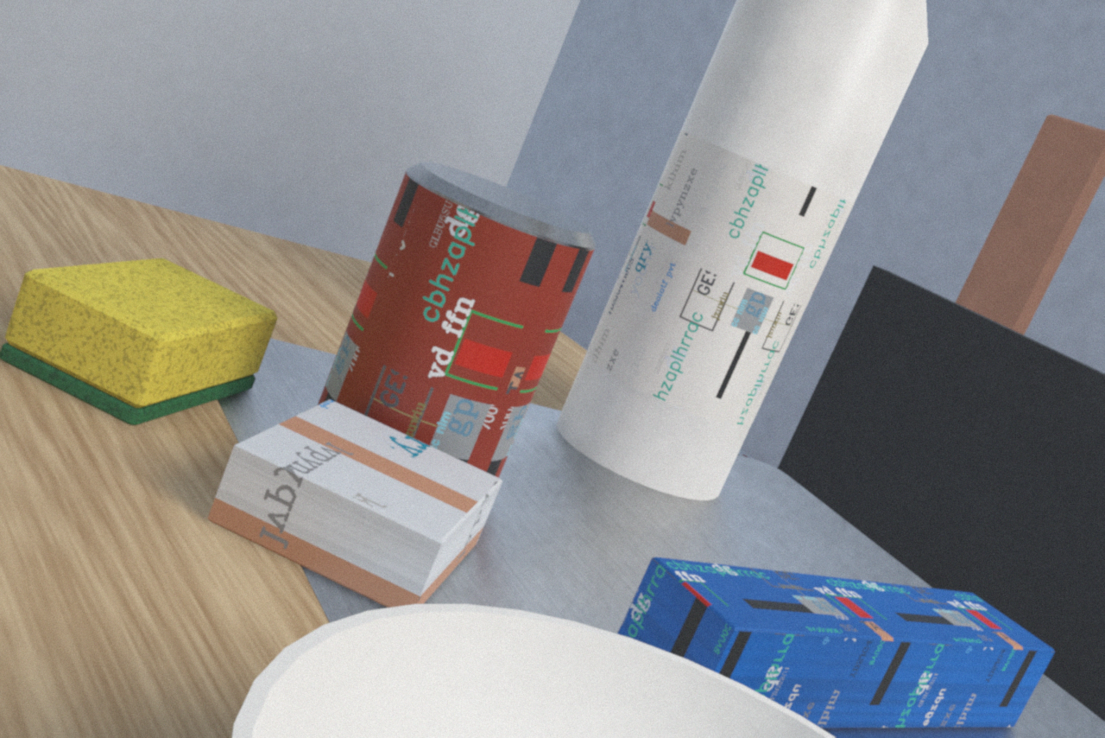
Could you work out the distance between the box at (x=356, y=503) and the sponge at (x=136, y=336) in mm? approx. 104 millimeters
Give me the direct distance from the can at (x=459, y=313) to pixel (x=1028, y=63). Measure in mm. approx. 4149 millimeters
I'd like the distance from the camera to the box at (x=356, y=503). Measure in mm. approx. 363 millimeters
